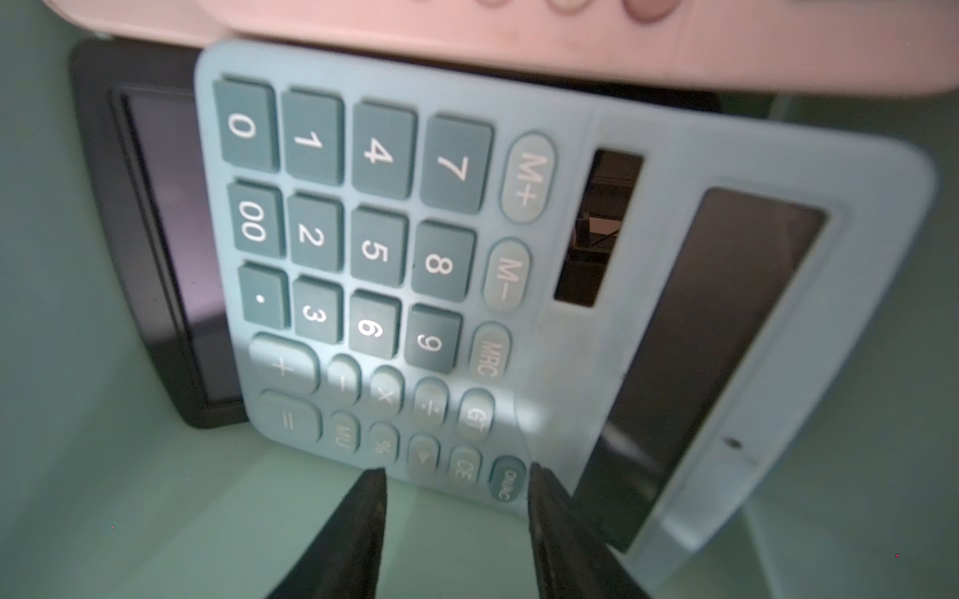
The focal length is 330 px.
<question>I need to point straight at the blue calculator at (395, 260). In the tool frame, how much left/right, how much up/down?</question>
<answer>17 mm to the left and 58 mm up</answer>
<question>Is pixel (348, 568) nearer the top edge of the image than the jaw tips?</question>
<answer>No</answer>
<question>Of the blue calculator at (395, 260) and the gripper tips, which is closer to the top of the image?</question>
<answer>The blue calculator at (395, 260)</answer>
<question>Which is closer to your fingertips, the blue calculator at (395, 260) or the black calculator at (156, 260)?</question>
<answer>The blue calculator</answer>
